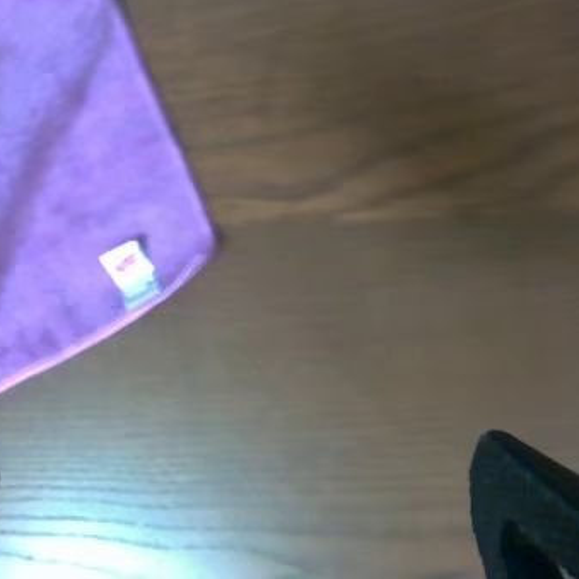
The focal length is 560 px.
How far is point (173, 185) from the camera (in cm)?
31.1
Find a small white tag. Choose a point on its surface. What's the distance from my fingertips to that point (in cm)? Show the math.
Where the fingertips would meet: pixel (227, 472), depth ≈ 9.5 cm
Small white tag: pixel (125, 262), depth ≈ 30.7 cm
Ahead = object depth - fingertip depth = 30.7 - 9.5 = 21.2 cm
Right of the fingertips ≈ -5.7 cm
Down from the fingertips ≈ -3.9 cm
Total distance = sqrt(ahead^2 + right^2 + down^2) = sqrt(21.2^2 + (-5.7)^2 + (-3.9)^2) = 22.3 cm
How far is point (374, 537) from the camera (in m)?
0.276
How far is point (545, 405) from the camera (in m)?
0.276
